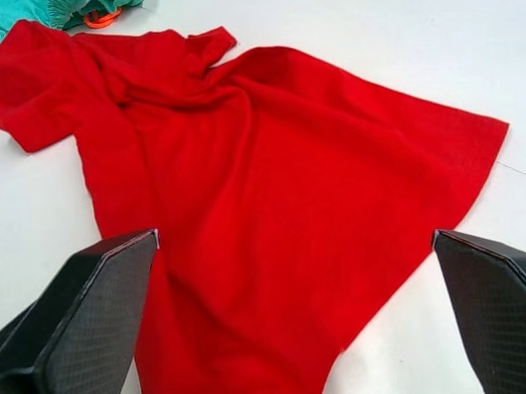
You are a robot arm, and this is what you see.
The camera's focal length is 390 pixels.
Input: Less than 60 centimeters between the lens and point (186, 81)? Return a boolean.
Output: true
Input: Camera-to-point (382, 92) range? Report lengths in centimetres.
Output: 30.6 centimeters
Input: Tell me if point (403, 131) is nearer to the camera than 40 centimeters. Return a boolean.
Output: true
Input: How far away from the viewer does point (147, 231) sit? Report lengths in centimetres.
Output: 9.7 centimeters
